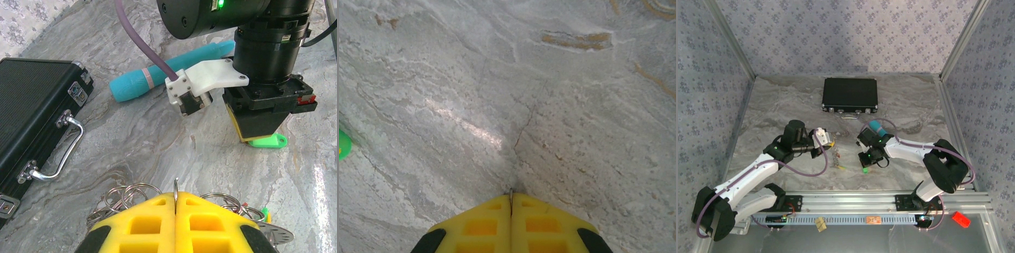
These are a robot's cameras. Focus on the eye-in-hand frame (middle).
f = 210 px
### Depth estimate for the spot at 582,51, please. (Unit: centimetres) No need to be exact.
Around 8 cm.

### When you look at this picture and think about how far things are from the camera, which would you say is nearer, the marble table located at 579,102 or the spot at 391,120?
The marble table located at 579,102.

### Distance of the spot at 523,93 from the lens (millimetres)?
Around 86 mm.

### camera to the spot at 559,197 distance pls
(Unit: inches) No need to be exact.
Around 4 in.

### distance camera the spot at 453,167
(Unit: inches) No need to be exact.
Around 4 in.

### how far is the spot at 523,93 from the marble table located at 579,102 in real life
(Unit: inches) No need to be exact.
Around 1 in.

